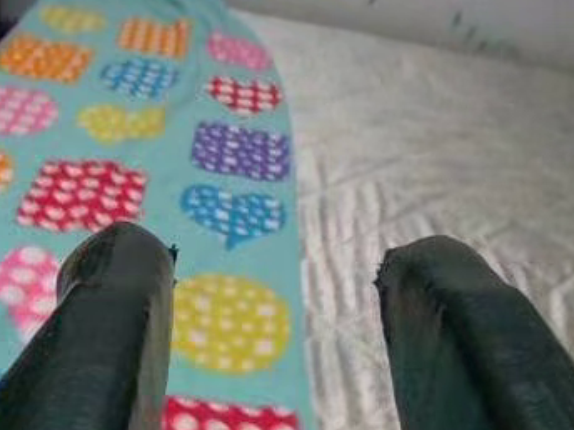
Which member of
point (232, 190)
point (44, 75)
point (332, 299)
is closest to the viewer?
point (332, 299)

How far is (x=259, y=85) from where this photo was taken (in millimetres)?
1111

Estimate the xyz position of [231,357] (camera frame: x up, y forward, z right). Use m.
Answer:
(-0.130, 0.611, -0.052)

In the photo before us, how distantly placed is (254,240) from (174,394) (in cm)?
24.2

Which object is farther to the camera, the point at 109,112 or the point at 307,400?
the point at 109,112

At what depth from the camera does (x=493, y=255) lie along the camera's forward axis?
2.787 ft

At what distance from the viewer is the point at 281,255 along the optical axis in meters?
0.75

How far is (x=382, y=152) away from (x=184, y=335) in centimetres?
50.3

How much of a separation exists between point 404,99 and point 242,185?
1.527 feet

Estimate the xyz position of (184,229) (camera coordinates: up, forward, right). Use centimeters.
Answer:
(-1.6, 75.5, -11.7)

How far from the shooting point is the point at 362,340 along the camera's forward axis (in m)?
0.67

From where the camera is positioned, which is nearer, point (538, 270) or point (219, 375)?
point (219, 375)

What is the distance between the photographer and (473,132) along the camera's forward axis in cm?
114.1

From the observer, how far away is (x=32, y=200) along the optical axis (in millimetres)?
734

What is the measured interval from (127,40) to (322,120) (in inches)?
14.28

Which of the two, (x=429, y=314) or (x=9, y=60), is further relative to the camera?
(x=9, y=60)

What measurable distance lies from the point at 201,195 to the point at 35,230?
0.672ft

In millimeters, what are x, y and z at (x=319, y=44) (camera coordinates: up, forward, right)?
(335, 1342, 61)

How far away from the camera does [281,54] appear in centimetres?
125.0

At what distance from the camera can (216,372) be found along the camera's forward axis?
0.59 meters

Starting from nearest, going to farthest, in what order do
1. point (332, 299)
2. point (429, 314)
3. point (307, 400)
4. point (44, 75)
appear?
point (429, 314) → point (307, 400) → point (332, 299) → point (44, 75)

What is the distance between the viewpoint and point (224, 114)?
1.00m
